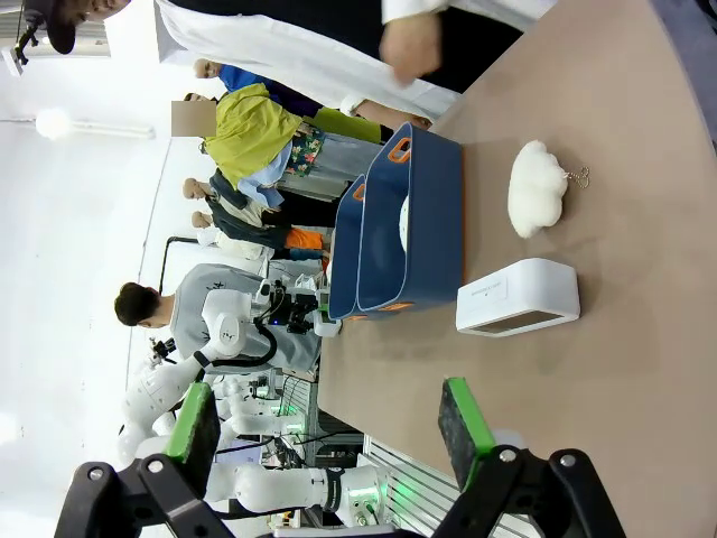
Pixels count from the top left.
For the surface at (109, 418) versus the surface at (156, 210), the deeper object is the surface at (156, 210).
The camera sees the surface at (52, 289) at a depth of 3.7 m.
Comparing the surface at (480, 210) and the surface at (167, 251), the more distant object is the surface at (167, 251).
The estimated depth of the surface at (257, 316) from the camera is 1.1 m.
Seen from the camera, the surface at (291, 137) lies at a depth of 2.1 m.
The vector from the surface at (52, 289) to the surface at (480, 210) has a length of 4.9 m.
